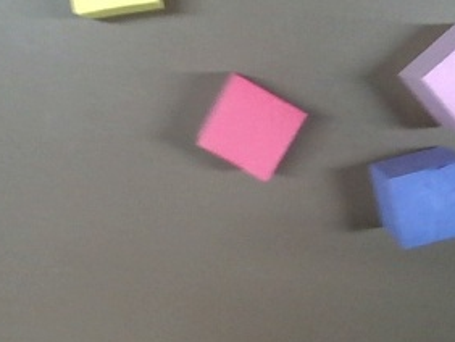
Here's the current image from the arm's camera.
Tapping the blue block at (428,197) on its right side as the camera sees it: will that move the blue block at (428,197) away from the pink block at (252,128)?
Answer: no
Slicing the image top to bottom at a point between the pink block at (252,128) and the blue block at (428,197), would the blue block at (428,197) be in the left or right half?
Answer: right
If the image is read out row by row starting from the top, is the pink block at (252,128) reached before the blue block at (428,197)?
Answer: yes
